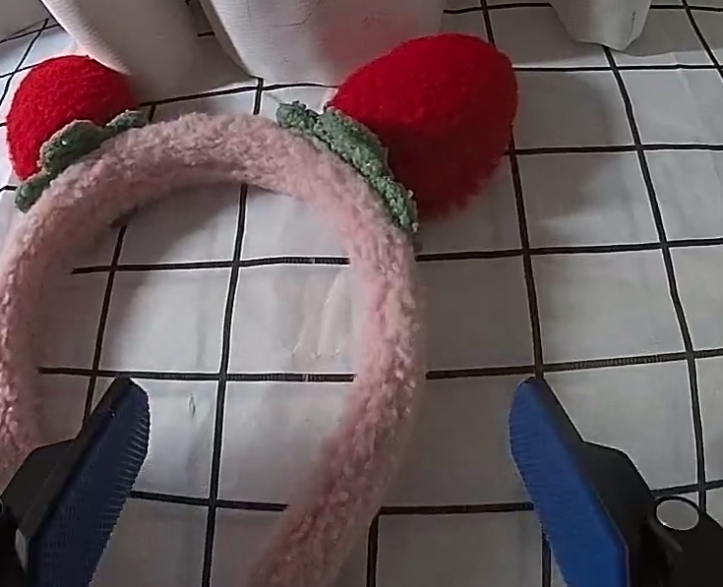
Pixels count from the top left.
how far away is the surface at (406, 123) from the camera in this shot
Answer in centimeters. The surface at (406, 123) sits about 16.9 centimeters away.
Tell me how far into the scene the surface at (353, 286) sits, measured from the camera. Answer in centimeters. About 19.0 centimeters from the camera.
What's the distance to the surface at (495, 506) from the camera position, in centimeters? Roughly 15.6 centimeters from the viewpoint.
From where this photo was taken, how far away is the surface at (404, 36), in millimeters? That's 205 millimeters.
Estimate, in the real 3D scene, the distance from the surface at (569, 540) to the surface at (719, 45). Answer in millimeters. Roughly 221 millimeters.
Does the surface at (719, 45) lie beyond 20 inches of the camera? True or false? false
